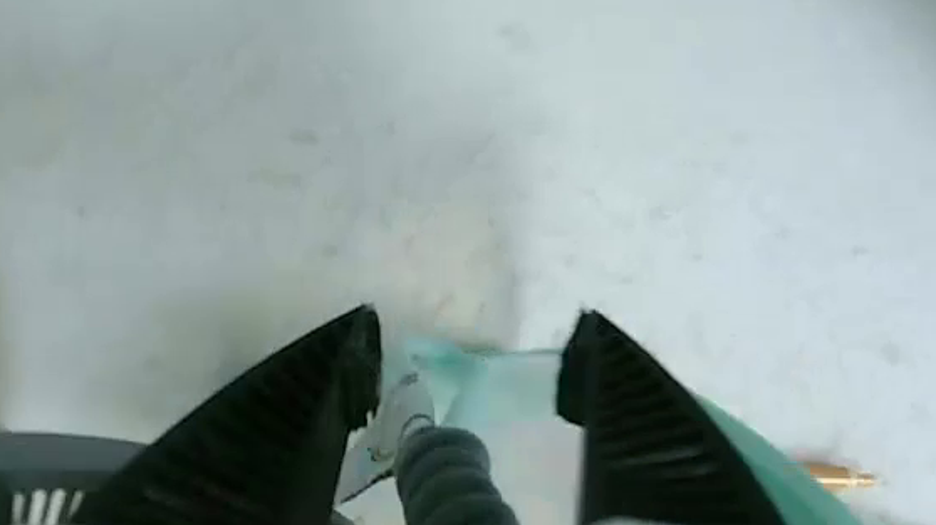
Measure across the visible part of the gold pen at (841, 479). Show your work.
Actual span ≈ 2.8 cm
Endpoints: (808, 473), (873, 486)
Span in the image = √((873 - 808)² + (486 - 473)²) = 66 px
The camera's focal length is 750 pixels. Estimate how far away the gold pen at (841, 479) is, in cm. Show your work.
Distance = focal length · actual span / span in the image = 750 · 2.8 / 66 = 31.8 cm
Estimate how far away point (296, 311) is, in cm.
31.5
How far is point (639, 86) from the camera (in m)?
0.355
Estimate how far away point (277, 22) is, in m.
0.341
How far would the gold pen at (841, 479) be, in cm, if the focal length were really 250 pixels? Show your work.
Distance = focal length · actual span / span in the image = 250 · 2.8 / 66 = 10.6 cm
